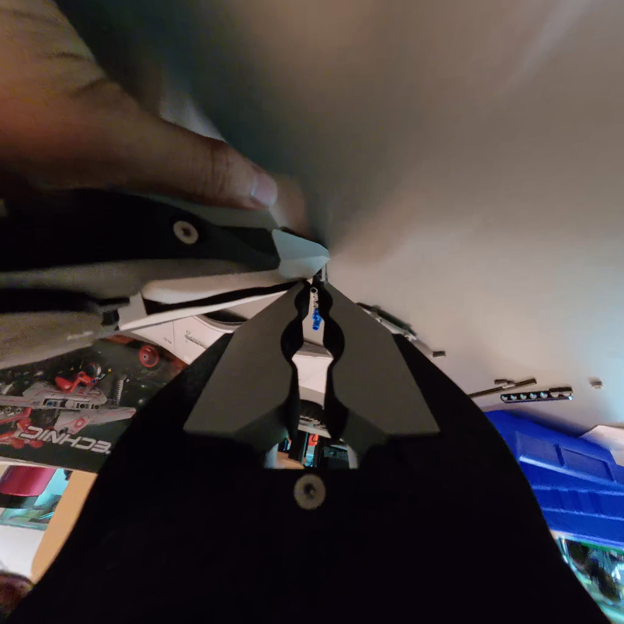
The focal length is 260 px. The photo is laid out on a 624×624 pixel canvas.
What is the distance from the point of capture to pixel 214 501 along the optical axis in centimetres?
4.9

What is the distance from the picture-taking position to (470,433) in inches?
2.54

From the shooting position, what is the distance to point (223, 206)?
0.300ft

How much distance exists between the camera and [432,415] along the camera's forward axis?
0.069m

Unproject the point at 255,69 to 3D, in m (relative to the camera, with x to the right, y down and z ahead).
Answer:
(-0.020, -0.084, 0.091)

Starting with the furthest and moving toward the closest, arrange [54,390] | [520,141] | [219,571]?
[54,390] → [520,141] → [219,571]

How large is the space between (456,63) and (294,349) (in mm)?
109

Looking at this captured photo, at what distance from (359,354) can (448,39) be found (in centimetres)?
9.8

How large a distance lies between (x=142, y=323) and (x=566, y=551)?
16.426 feet

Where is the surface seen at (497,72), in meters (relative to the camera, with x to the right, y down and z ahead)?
(0.057, -0.074, 0.081)

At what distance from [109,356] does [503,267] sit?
0.390 meters

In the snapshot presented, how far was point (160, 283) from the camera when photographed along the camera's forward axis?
68mm

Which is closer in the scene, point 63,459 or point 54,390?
point 63,459

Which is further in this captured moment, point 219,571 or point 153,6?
point 153,6

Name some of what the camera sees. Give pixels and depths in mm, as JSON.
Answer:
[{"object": "blue bin", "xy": [567, 473], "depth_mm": 283}, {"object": "box", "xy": [64, 408], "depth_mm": 273}]

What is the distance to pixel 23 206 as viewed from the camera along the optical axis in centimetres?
4.4

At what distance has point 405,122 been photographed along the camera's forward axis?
0.096m

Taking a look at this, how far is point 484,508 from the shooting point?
51mm
